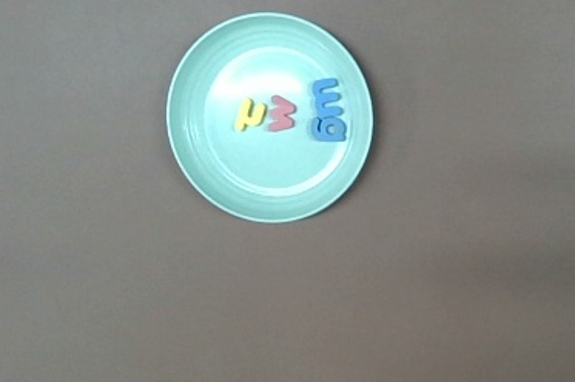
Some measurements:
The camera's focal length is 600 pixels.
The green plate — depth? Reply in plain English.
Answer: Seen from the camera, the green plate lies at a depth of 60 centimetres.
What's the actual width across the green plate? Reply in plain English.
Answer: The green plate has a width of 20 centimetres.
